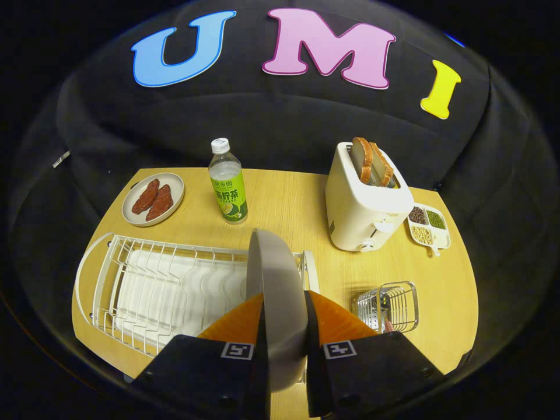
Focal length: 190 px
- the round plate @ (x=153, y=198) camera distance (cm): 43.0
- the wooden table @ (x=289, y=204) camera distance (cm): 47.3
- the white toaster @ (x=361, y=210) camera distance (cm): 27.8
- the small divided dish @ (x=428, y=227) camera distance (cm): 41.3
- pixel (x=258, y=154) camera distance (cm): 56.5
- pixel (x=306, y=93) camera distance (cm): 40.6
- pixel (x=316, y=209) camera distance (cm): 46.6
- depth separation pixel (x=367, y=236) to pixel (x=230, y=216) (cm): 7.0
